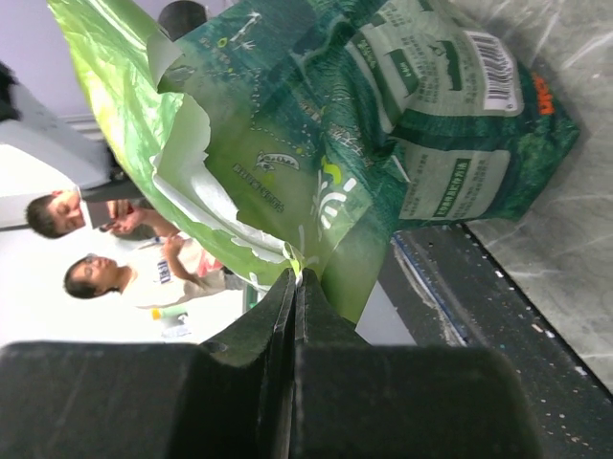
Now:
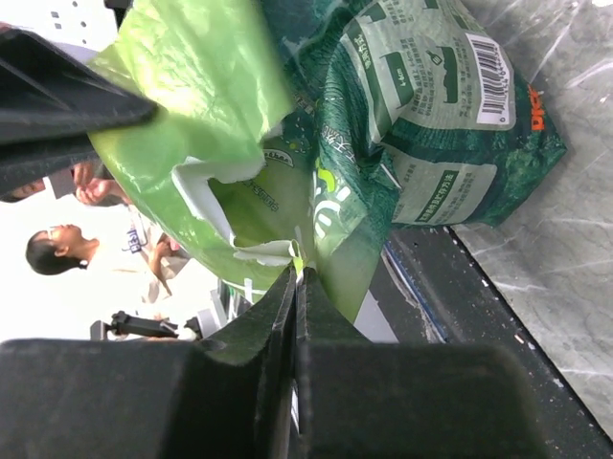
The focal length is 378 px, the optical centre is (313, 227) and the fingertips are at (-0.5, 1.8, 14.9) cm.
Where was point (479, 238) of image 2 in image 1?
[491, 229]
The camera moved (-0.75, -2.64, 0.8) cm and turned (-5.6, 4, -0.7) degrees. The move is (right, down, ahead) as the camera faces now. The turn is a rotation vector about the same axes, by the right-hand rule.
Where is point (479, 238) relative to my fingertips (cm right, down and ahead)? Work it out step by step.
Match in image 1: (491, 229)
Lens distortion: small
Corrected for the turn = (491, 229) rotated by (5.6, -4, 0.7) degrees = (461, 194)
Disparity in y = 194 − 238 = -44 px
Pixels from centre = 194 − 227 = -33 px
Depth = (focal length × move down − pixels from centre × move ahead) ÷ disparity = (378 × (-2.64) − (-33) × 0.8) ÷ (-44) = (-997.92 − (-26.4)) ÷ (-44) = -971.52 ÷ (-44) = 22.1 cm
Right of the camera = (x − centre x) × depth ÷ focal length = (479 − 313) × 22.1 ÷ 378 = 9.7 cm
Down from the camera = (y − centre y) × depth ÷ focal length = (238 − 227) × 22.1 ÷ 378 = 0.6 cm
From the fingertips = (right, down, depth) − fingertips = (9.7, 0.6, 22.1) − (-0.5, 1.8, 14.9) = (10.2, -1.2, 7.2) cm
Is that point where the fingertips would close? no
